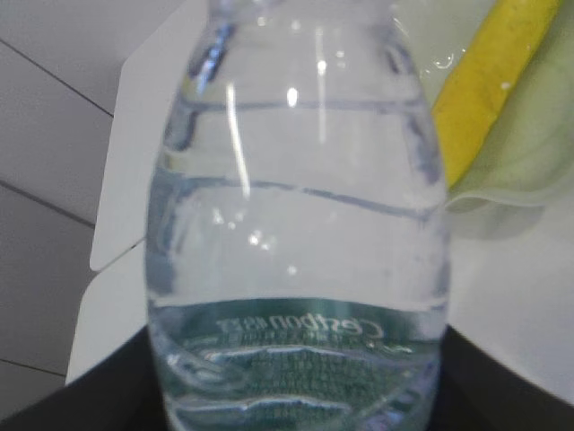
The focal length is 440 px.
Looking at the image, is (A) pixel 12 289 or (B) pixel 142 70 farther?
(A) pixel 12 289

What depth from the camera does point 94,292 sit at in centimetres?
56.7

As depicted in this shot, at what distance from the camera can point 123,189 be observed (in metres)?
0.60

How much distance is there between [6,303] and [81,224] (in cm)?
18.6

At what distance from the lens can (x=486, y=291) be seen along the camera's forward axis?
24.9cm

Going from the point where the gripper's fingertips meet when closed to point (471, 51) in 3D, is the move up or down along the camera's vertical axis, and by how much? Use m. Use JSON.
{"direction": "up", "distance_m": 0.123}

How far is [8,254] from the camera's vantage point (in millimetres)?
781

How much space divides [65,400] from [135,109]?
2.184 ft

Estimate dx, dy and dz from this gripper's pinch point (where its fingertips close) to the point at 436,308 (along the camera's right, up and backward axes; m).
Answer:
(0.086, -0.032, -0.143)

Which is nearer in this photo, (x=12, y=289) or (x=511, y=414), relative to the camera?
(x=511, y=414)

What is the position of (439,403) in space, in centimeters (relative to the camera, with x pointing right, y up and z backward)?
(2.7, -3.6, -8.0)

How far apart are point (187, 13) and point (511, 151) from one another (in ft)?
1.87

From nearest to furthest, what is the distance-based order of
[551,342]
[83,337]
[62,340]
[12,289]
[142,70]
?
[551,342]
[83,337]
[142,70]
[12,289]
[62,340]

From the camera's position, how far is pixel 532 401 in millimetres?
68

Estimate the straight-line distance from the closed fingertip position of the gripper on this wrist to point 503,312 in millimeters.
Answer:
166

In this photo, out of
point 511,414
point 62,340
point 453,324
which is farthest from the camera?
point 62,340

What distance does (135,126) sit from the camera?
2.157ft

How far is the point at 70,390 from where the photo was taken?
0.07 meters

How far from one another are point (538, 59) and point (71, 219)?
78.5 centimetres

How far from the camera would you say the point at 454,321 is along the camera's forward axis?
253 mm

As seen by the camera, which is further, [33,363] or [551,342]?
[33,363]

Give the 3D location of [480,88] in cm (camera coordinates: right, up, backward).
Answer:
(11.3, 6.6, -26.2)

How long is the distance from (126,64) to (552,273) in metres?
0.74

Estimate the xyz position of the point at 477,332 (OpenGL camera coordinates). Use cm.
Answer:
(10.3, -7.2, -24.2)

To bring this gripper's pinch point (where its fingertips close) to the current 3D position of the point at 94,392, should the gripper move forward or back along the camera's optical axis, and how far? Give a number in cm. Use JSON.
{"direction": "back", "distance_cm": 4.9}

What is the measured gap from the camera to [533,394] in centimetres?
7.1

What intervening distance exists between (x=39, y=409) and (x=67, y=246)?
0.86 m
